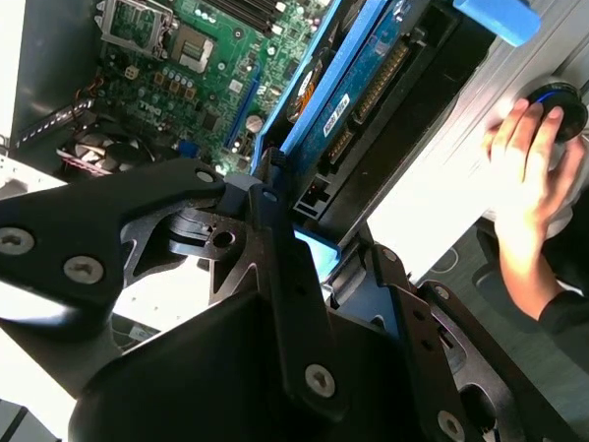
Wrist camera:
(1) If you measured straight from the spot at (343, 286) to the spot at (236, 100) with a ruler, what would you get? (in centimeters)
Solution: 36 cm.
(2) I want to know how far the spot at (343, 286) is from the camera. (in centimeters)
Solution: 13 cm.
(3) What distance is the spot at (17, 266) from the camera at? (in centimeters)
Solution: 6 cm.
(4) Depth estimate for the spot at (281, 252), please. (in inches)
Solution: 4 in.
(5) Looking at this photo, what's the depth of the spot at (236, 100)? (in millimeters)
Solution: 444 mm.
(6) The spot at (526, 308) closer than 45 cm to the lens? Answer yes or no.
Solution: No.
